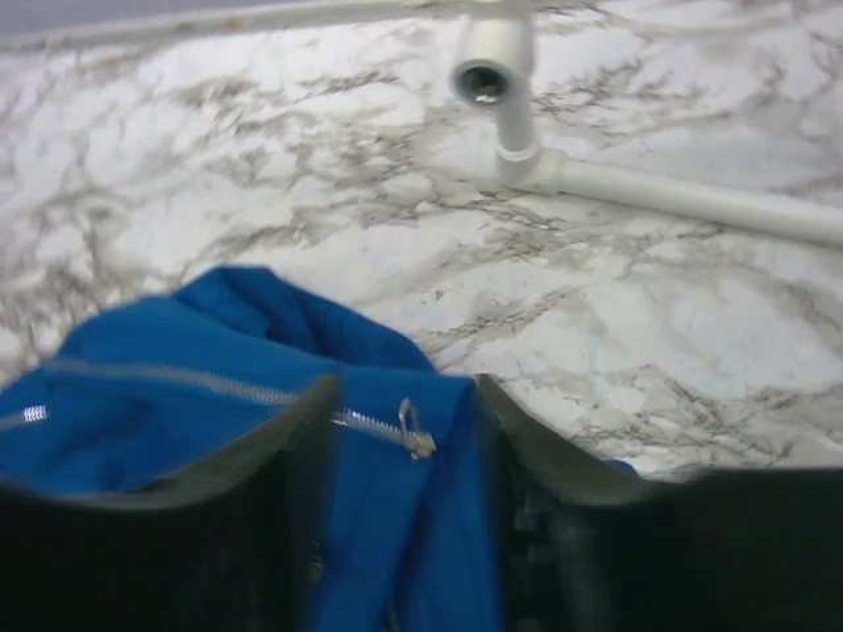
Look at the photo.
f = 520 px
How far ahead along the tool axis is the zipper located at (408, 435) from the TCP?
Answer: 5.0cm
